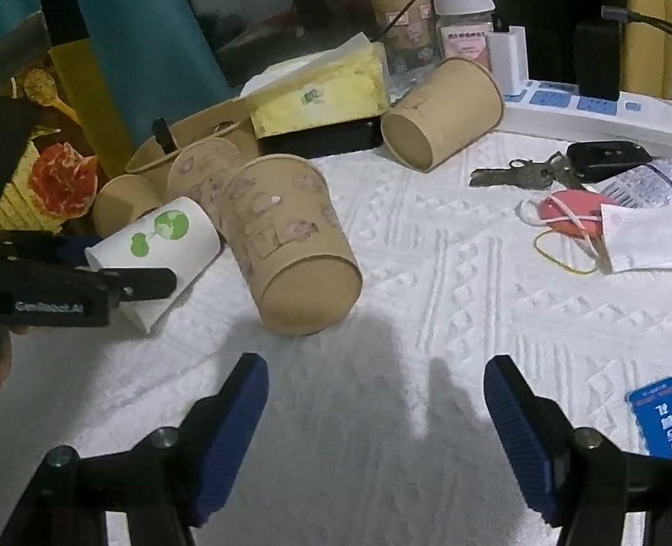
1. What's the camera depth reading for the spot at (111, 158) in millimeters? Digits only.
345
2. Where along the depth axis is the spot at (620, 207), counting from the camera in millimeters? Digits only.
177
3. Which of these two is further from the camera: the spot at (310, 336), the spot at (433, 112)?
spot at (433, 112)
